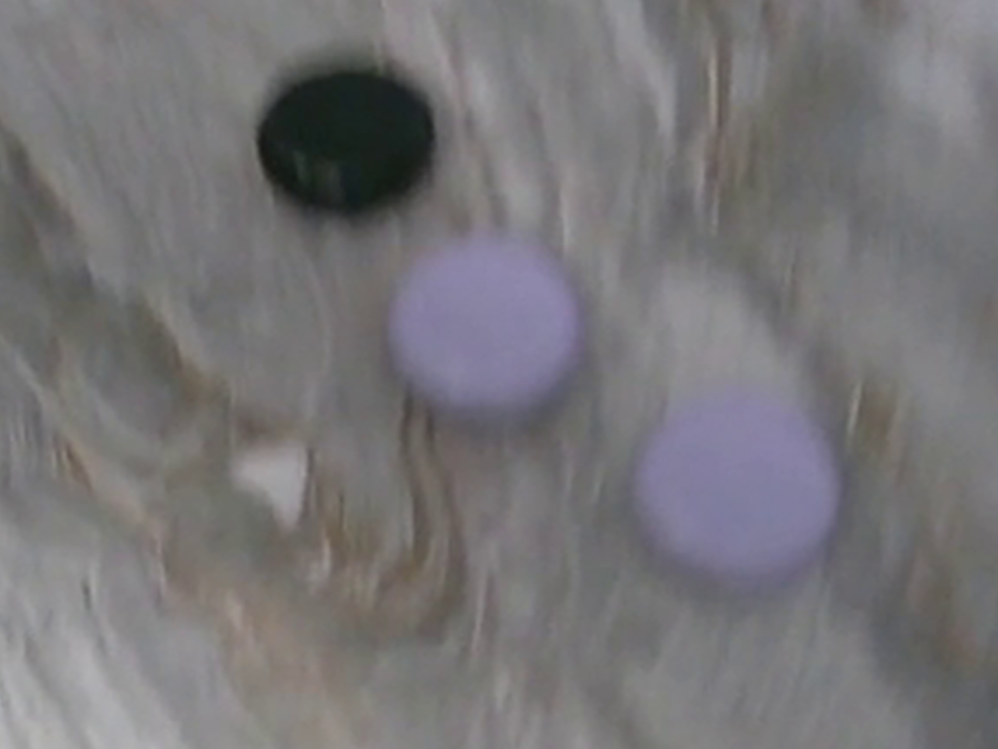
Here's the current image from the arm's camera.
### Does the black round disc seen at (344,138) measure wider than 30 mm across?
Yes.

